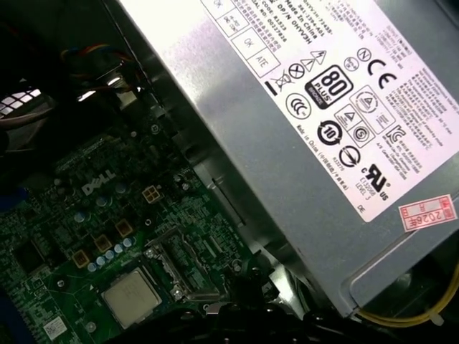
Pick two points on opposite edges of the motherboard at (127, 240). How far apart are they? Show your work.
Real size ≈ 15.9 cm
Edges: (20, 314), (205, 187)
Size in the image = sqrt((205 - 20)^2 + (314 - 187)^2) = 224 px
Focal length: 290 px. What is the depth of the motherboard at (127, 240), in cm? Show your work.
Distance = focal length * real size / size in the image = 290 * 15.9 / 224 = 20.6 cm
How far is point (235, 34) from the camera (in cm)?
7.9
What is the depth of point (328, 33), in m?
0.080
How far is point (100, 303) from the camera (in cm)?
20.2
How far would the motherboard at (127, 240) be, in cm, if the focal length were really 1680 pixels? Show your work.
Distance = focal length * real size / size in the image = 1680 * 15.9 / 224 = 119.2 cm
